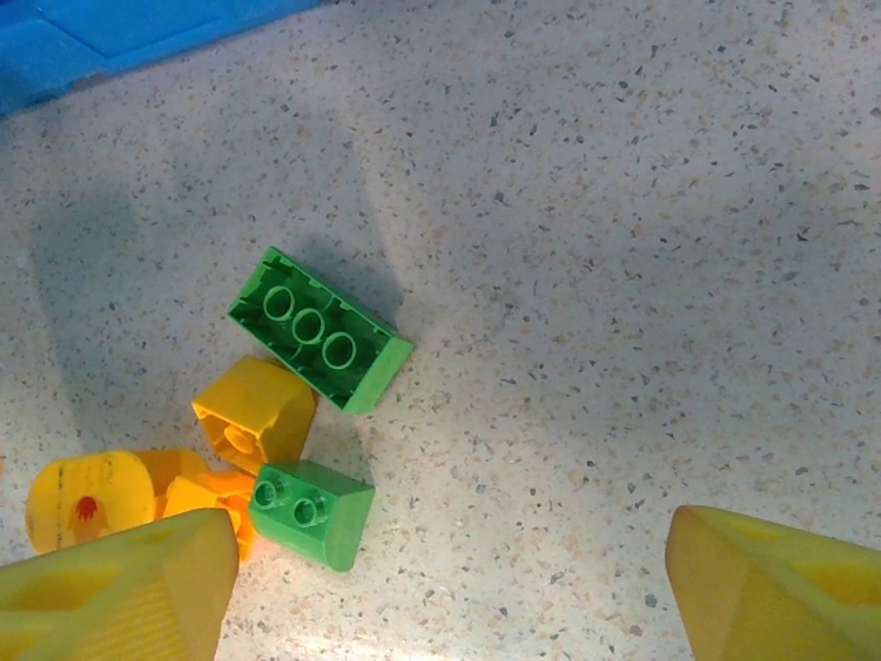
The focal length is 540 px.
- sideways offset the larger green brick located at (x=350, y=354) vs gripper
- 3.5 centimeters left, approximately.
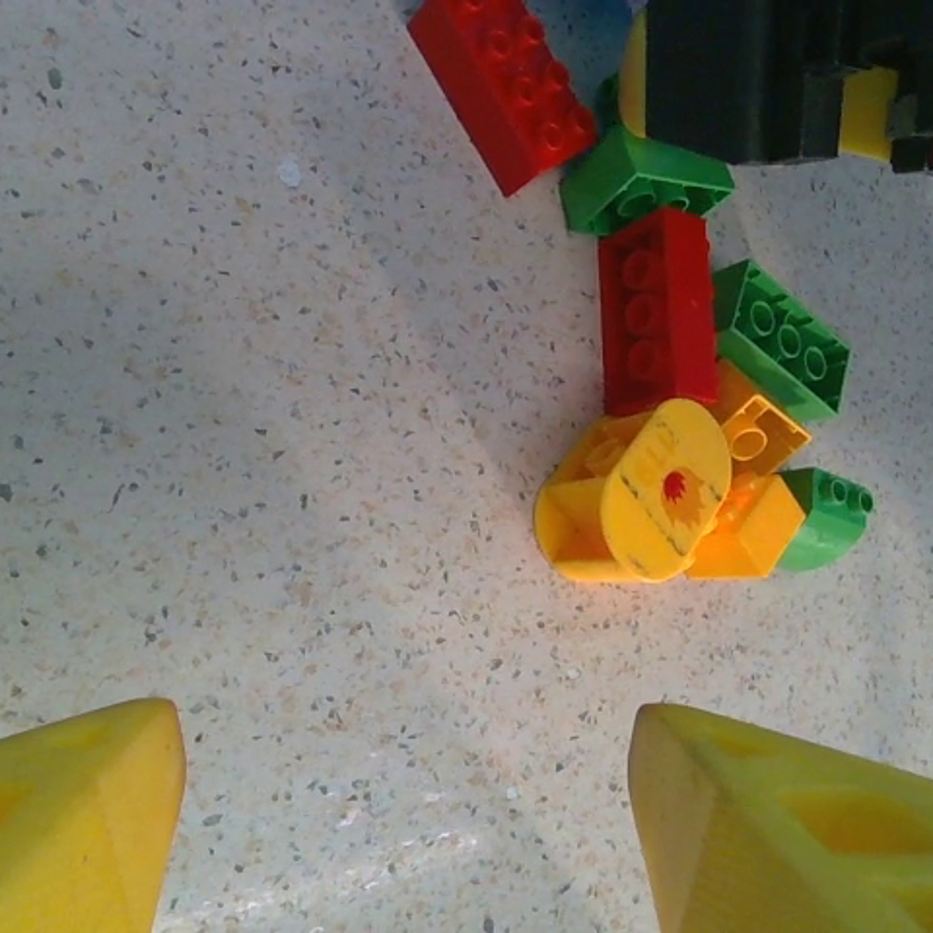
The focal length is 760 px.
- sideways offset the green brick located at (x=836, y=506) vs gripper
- 15.3 centimeters right, approximately.
